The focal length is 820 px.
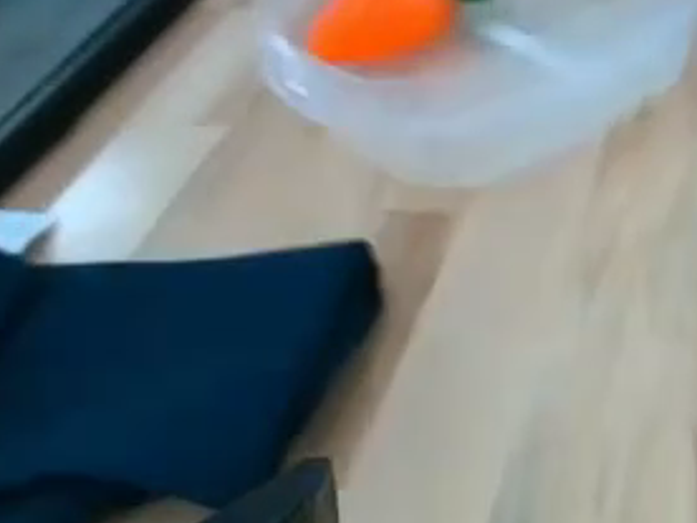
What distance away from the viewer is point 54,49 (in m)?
2.805

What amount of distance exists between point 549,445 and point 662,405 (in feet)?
0.109

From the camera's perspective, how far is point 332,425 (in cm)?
24.1

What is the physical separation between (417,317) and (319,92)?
0.297 ft

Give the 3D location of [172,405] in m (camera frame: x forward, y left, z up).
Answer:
(0.230, 0.047, -0.040)

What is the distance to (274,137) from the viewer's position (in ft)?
1.229

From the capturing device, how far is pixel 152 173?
380 mm

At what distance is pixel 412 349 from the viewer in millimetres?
255

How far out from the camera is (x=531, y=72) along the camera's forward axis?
35.1 cm

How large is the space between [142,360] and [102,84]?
0.237m

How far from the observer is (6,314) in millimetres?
299

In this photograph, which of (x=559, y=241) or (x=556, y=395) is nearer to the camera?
(x=556, y=395)

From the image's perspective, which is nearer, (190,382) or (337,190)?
(190,382)

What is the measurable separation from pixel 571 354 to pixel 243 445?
0.319 feet

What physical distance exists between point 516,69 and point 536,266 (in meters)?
0.122

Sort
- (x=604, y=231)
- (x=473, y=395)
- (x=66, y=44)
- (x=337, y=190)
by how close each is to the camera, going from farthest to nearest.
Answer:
(x=66, y=44), (x=337, y=190), (x=604, y=231), (x=473, y=395)

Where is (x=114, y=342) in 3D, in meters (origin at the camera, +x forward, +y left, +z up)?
(0.277, 0.075, -0.027)

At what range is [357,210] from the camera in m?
0.317

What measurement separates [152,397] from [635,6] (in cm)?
27.4

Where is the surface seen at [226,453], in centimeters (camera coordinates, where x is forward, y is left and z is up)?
(21.2, 3.1, -5.0)

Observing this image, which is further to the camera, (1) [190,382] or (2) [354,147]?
(2) [354,147]

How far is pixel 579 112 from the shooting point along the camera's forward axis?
29.4 centimetres

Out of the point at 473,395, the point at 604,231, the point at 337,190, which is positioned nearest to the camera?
the point at 473,395
